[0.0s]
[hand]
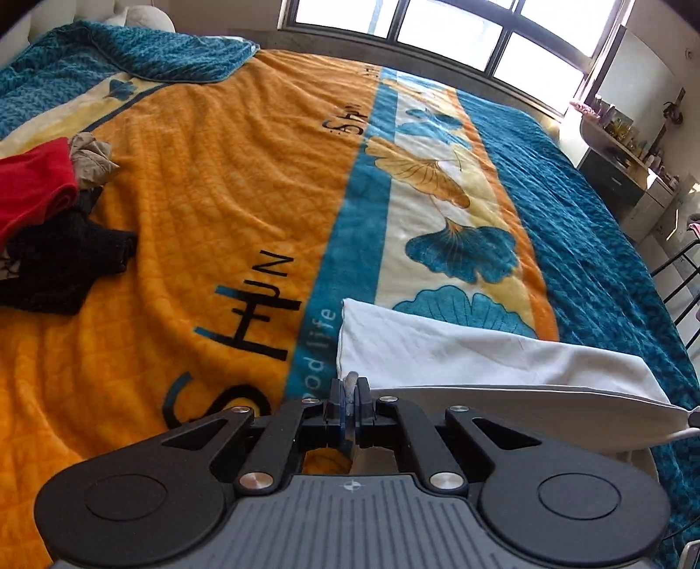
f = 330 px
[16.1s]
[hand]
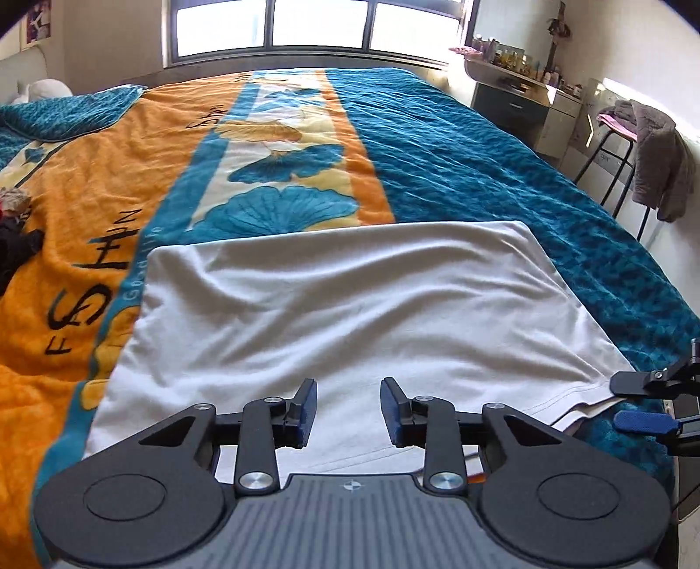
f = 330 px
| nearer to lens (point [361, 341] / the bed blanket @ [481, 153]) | Point [361, 341]. |
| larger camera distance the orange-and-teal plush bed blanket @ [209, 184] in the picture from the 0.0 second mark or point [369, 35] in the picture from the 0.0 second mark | Point [369, 35] in the picture from the 0.0 second mark. |
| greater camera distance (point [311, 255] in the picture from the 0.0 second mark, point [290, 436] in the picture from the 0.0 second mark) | Point [311, 255] in the picture from the 0.0 second mark. |
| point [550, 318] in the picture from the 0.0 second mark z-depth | 36.6 centimetres. |
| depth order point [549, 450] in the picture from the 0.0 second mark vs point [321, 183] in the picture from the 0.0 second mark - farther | Point [321, 183] in the picture from the 0.0 second mark. |
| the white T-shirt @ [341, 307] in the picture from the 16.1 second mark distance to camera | 27.2 centimetres. |
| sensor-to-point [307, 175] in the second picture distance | 42.4 centimetres. |
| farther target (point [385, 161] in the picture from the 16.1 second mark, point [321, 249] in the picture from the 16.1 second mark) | Point [385, 161] in the picture from the 16.1 second mark. |
